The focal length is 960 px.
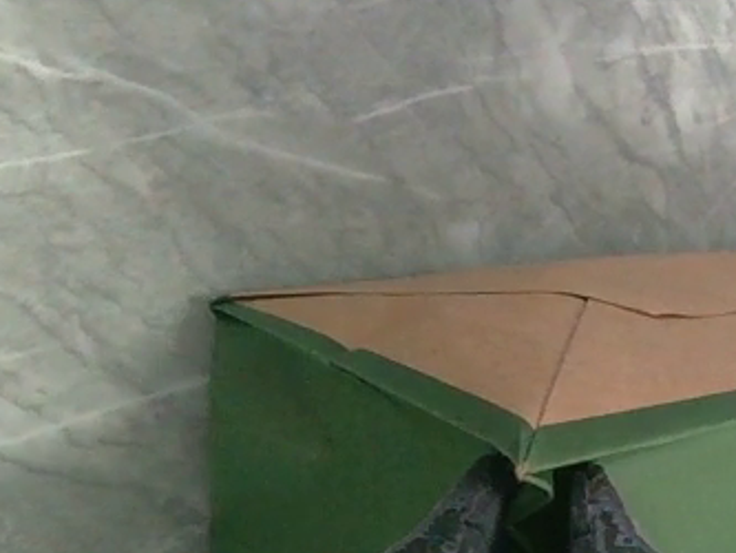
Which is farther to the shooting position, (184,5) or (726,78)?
(726,78)

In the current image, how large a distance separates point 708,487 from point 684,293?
6.7 centimetres

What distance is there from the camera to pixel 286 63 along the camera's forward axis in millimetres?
208

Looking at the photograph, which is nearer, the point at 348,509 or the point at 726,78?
the point at 348,509

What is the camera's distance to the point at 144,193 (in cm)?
20.1

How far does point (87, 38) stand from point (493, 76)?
89 mm

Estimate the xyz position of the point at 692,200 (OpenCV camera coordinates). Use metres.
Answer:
(0.095, -0.023, 0.271)

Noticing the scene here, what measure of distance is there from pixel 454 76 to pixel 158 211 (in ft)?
0.239

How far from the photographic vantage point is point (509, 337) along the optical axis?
16.9cm

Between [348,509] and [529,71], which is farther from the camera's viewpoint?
[529,71]

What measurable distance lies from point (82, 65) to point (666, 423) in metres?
0.124

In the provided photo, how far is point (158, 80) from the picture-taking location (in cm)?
19.8

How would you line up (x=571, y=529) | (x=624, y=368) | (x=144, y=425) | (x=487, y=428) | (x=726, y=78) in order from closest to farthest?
(x=571, y=529)
(x=487, y=428)
(x=624, y=368)
(x=144, y=425)
(x=726, y=78)

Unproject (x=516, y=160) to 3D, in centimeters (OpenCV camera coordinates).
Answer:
(3.7, -2.9, 23.9)

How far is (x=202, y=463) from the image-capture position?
0.720 ft

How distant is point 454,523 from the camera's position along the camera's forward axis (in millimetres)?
109

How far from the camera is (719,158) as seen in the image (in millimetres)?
271

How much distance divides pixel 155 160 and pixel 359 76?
0.046 m

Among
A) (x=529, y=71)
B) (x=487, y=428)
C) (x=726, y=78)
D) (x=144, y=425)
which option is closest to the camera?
(x=487, y=428)

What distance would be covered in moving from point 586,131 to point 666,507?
0.131 metres

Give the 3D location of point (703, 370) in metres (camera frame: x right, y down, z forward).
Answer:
(0.058, 0.016, 0.158)

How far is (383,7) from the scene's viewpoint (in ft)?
0.704

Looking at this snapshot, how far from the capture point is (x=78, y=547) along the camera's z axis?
0.692 feet
